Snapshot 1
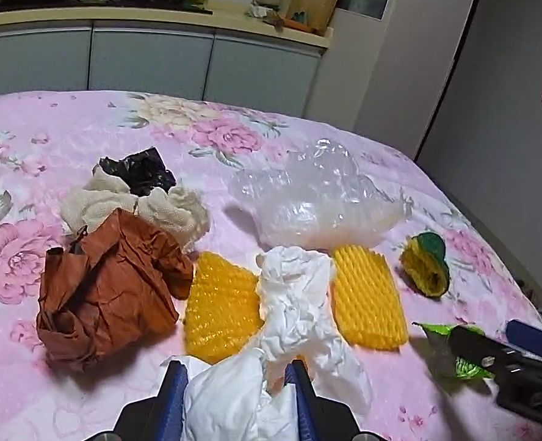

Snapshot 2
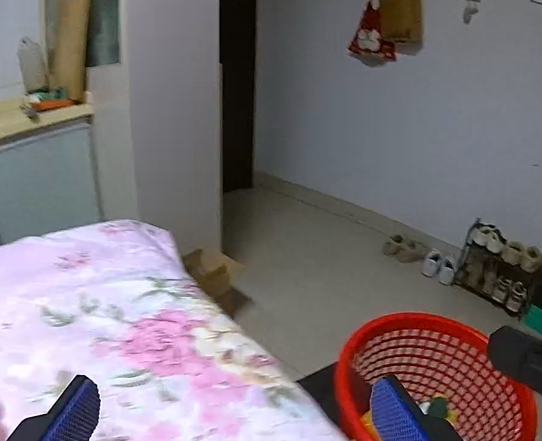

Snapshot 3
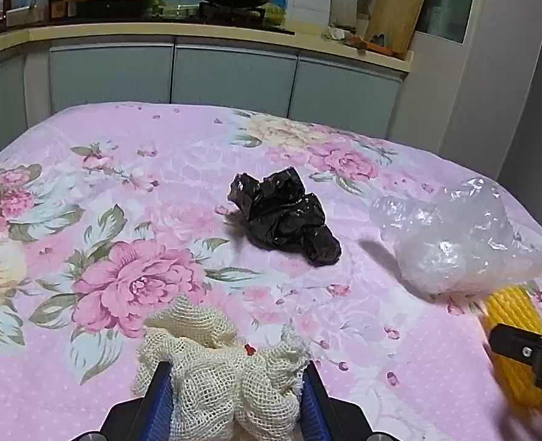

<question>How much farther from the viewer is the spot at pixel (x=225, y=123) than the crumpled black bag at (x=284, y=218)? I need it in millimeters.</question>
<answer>176 mm</answer>
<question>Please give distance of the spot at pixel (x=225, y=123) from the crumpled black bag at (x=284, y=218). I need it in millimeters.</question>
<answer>214 mm</answer>
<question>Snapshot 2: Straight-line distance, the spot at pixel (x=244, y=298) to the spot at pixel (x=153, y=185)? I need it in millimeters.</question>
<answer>619 mm</answer>
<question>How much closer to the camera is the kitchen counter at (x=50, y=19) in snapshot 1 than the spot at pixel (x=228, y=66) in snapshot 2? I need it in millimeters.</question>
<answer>1375 mm</answer>
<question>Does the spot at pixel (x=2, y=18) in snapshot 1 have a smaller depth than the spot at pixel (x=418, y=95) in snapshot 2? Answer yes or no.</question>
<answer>Yes</answer>
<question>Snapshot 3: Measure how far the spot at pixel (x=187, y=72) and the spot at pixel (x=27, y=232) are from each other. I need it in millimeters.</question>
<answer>911 mm</answer>
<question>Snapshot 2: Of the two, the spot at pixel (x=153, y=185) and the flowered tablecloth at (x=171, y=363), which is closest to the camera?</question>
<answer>The flowered tablecloth at (x=171, y=363)</answer>
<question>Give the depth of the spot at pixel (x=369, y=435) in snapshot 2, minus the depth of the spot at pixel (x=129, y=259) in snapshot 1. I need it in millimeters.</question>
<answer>61 mm</answer>
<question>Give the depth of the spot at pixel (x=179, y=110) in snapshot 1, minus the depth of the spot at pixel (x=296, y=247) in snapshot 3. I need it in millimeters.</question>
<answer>180 mm</answer>
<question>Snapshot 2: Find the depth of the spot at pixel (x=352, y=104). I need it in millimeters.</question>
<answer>2025 mm</answer>
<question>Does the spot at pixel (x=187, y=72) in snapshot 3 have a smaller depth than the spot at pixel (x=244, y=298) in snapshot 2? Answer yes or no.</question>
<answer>Yes</answer>
